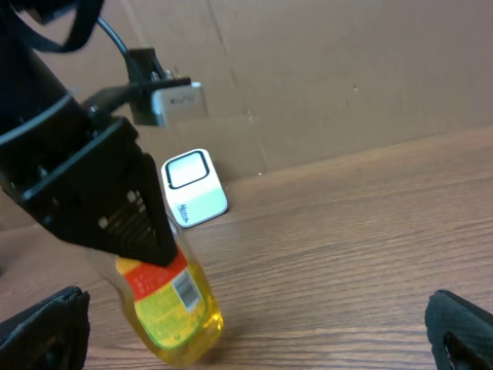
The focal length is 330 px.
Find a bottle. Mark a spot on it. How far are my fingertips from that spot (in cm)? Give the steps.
Where the fingertips would meet: pixel (266, 306), depth ≈ 9.5 cm
Bottle: pixel (171, 309), depth ≈ 23.8 cm
Ahead = object depth − fingertip depth = 23.8 − 9.5 = 14.3 cm
Right of the fingertips ≈ -6.9 cm
Down from the fingertips ≈ 5.6 cm
Total distance = √(ahead² + right² + down²) = √(14.3² + (-6.9)² + 5.6²) = 16.8 cm
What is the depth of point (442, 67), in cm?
52.0
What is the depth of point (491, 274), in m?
0.294
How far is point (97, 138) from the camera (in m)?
0.172
